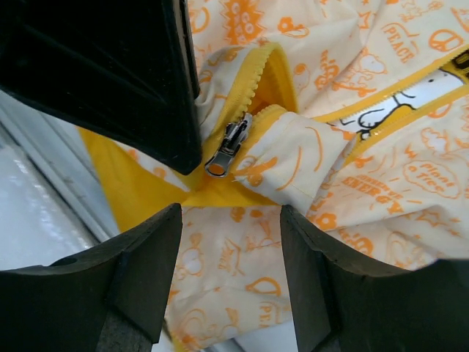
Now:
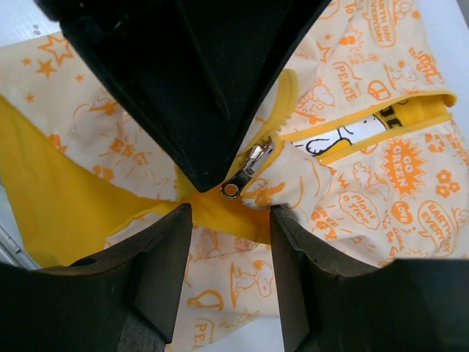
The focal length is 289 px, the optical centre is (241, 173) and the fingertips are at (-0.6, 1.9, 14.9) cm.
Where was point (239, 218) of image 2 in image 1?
[247, 199]
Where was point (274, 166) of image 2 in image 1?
[263, 142]
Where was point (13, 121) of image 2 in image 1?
[105, 144]
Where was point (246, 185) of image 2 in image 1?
[231, 163]
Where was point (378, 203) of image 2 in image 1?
[457, 169]
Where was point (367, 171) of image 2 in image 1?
[442, 136]
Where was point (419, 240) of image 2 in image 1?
out of view
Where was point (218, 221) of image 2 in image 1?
[229, 202]
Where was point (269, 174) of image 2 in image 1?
[257, 151]
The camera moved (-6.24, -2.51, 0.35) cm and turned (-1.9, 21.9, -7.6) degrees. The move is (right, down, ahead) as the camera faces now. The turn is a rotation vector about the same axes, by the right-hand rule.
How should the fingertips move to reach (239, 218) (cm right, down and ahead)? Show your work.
Match in image 1: (247, 199)
Lens distortion: small
Without the rotation = (247, 199) rotated by (1.9, -21.9, 7.6) degrees = (129, 184)
Shift in x = 129 - 239 = -110 px
Pixels from centre = 129 - 241 = -112 px
Depth = (focal length · move right - pixels from centre · move ahead) / shift = (289 · (-6.24) - (-112) · 0.35) / (-110) = (-1803.36 - (-39.2)) / (-110) = -1764.16 / (-110) = 16.0 cm
Right of the camera = (x - centre x) · depth / focal length = (239 - 241) · 16.0 / 289 = -0.1 cm
Down from the camera = (y - centre y) · depth / focal length = (218 - 173) · 16.0 / 289 = 2.5 cm
From the fingertips = (right, down, depth) - fingertips = (-0.1, 2.5, 16.0) - (-0.6, 1.9, 14.9) = (0.5, 0.6, 1.1) cm
Between the fingers? maybe
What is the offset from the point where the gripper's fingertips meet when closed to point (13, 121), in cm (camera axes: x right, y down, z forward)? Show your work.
Match in image 1: (105, 144)
Lens distortion: small
Without the rotation = (105, 144) rotated by (1.9, -21.9, 7.6) degrees = (-63, 90)
Shift in x = -63 - 13 = -76 px
Pixels from centre = -63 - 241 = -304 px
Depth = (focal length · move right - pixels from centre · move ahead) / shift = (289 · (-6.24) - (-304) · 0.35) / (-76) = (-1803.36 - (-106.4)) / (-76) = -1696.96 / (-76) = 22.3 cm
Right of the camera ≈ -17.9 cm
Down from the camera ≈ -4.1 cm
From the fingertips = (right, down, depth) - fingertips = (-17.9, -4.1, 22.3) - (-0.6, 1.9, 14.9) = (-17.3, -6.0, 7.4) cm
Between the fingers? no
